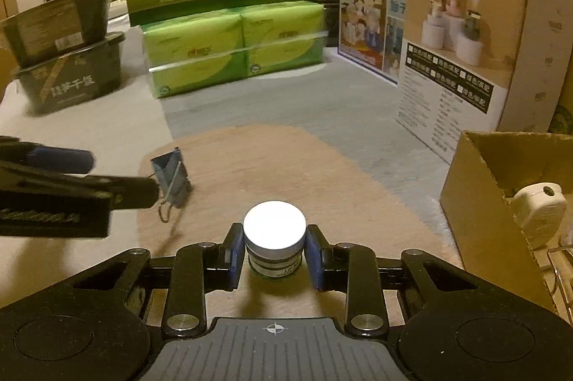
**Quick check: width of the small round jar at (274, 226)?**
0.024m

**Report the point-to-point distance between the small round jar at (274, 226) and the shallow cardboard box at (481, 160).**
0.126m

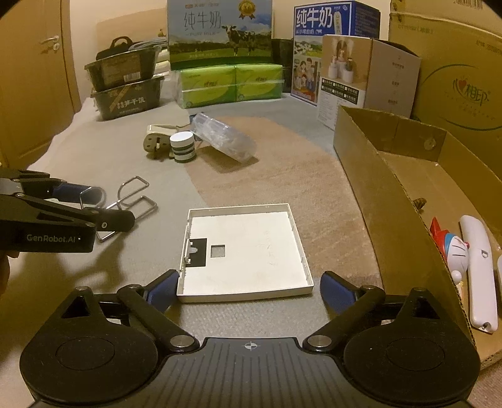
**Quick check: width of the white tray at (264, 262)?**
0.086m

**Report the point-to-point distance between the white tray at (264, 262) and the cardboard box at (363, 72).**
0.314m

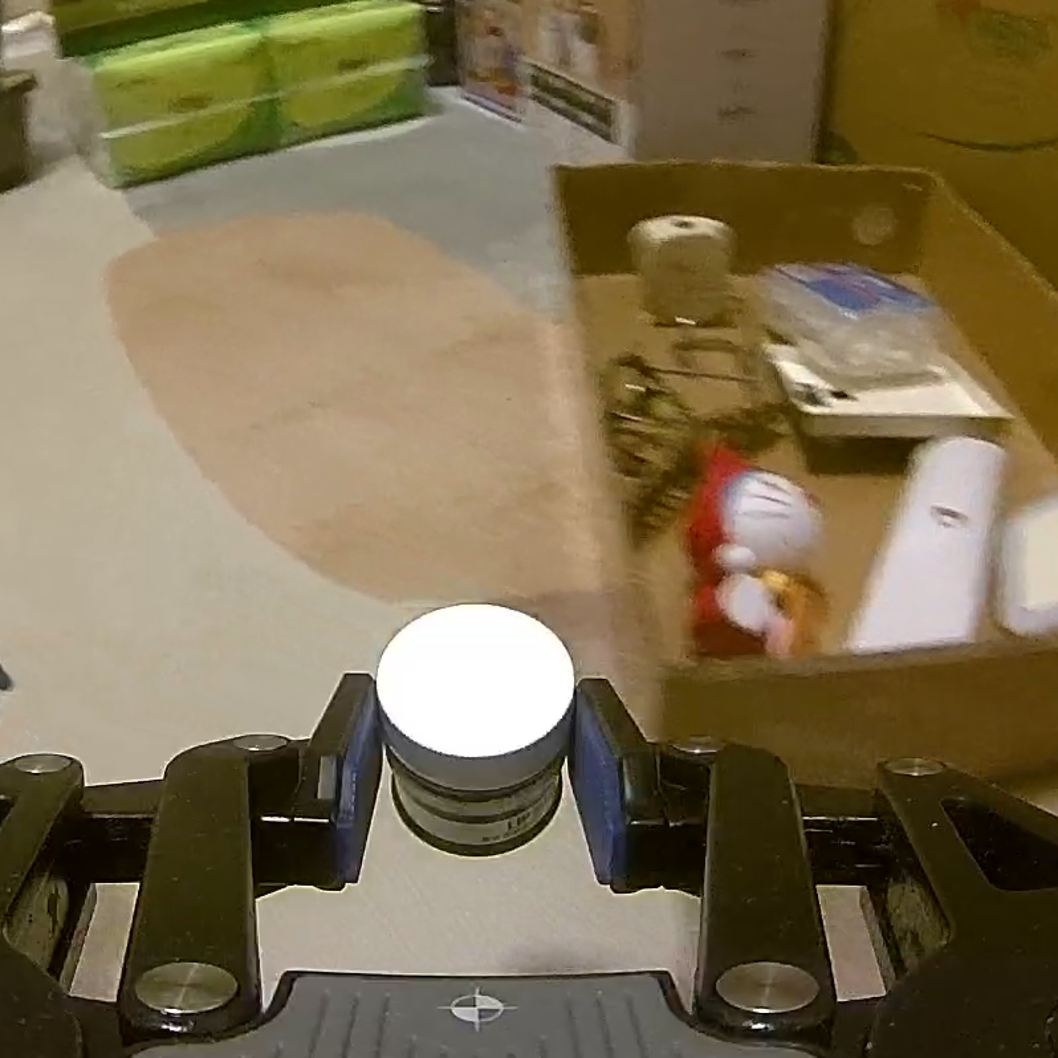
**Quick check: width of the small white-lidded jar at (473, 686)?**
0.024m

